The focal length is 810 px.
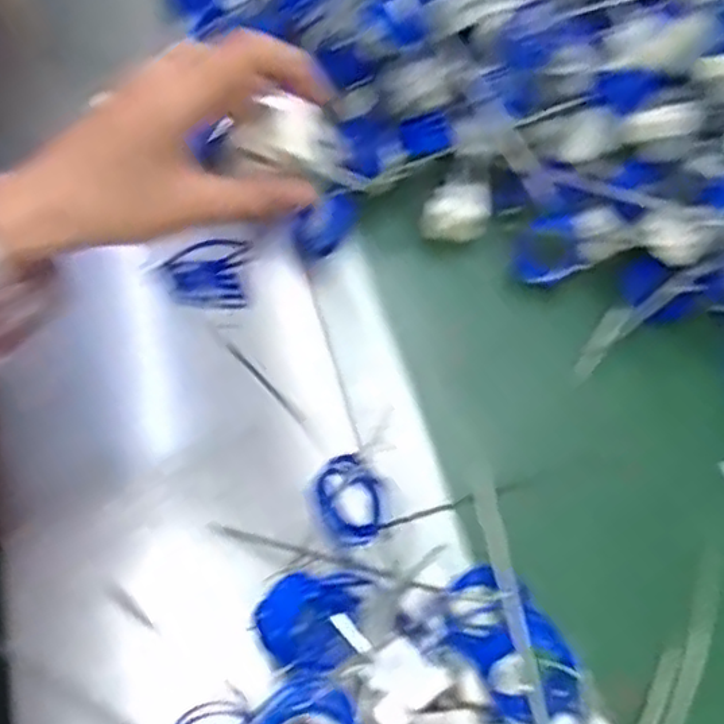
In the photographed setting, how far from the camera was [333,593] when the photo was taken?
0.411 m

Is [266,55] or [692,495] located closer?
[266,55]

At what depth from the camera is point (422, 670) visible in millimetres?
385

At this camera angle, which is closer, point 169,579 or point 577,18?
point 577,18

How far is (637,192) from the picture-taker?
59.3 cm

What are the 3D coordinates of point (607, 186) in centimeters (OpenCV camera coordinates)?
(16.9, -12.4, 59.5)

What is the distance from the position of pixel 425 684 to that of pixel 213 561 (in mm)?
347

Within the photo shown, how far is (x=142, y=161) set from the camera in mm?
302

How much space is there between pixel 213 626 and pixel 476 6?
1.753 ft

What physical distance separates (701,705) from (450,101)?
447 millimetres

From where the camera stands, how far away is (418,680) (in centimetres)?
38.3

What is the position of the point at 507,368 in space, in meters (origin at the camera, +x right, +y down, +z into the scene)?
(0.099, 0.004, 0.592)

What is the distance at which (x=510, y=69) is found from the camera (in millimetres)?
622

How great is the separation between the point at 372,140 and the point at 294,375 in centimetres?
20.8

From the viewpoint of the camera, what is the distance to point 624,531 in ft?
1.962

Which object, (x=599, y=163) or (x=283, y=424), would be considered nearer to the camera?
(x=599, y=163)

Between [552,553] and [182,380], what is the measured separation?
1.002 ft

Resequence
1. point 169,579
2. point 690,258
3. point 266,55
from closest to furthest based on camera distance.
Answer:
1. point 266,55
2. point 690,258
3. point 169,579

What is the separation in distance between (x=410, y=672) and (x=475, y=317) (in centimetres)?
28.7

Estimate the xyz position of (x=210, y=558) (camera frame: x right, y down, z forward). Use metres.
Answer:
(-0.133, 0.171, 0.695)

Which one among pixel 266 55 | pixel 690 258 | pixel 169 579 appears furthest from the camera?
pixel 169 579

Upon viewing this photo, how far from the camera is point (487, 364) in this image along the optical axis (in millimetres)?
593

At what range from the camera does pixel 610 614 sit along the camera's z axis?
598mm
